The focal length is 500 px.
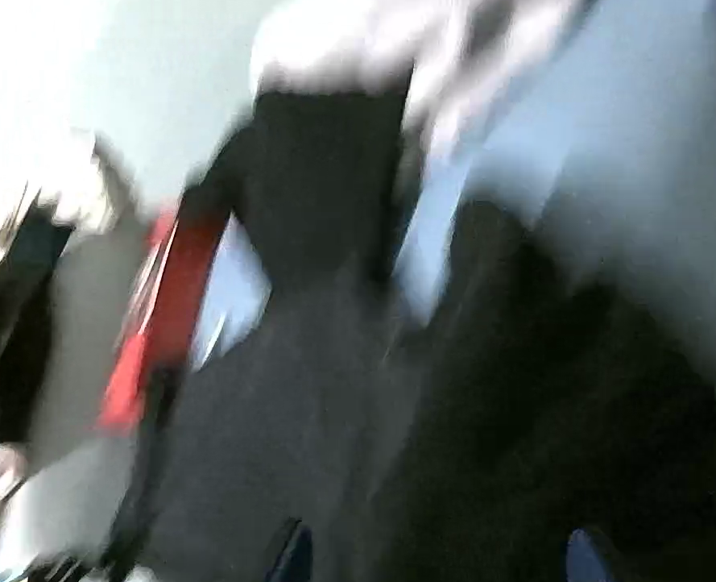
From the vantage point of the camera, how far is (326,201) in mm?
353

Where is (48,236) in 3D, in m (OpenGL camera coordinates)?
(-0.573, 0.128, -0.794)

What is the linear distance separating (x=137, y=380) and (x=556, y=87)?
52.9 cm

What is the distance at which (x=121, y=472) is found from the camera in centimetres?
64.8

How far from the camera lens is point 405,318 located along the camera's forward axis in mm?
303

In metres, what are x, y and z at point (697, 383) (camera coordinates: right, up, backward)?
(0.126, -0.030, -0.153)

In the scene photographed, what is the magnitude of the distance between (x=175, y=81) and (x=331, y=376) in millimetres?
495

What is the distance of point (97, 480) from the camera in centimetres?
62.4

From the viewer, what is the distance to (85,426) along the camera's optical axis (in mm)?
650

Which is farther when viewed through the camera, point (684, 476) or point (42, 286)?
point (42, 286)

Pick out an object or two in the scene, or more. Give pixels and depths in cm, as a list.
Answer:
- box [164, 315]: 60.6 cm

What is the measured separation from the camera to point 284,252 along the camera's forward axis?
39.5 centimetres

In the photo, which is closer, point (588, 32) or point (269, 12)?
point (588, 32)

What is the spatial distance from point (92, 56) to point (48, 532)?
2.145 ft

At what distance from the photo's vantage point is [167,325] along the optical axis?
0.605 m

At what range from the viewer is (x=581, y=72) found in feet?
0.911

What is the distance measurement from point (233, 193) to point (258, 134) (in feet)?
0.385

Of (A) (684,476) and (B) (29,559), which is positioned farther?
(B) (29,559)
